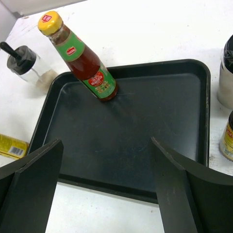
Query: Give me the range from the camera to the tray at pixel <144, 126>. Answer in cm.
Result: Around 33.8 centimetres.
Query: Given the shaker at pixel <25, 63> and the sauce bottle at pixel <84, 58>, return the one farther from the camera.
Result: The shaker is the farther one.
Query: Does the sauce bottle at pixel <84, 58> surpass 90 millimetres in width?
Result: No.
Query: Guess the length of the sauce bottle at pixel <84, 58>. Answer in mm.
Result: 188 millimetres, roughly.
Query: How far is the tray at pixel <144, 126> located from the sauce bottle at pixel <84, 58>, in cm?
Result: About 15.3 centimetres apart.
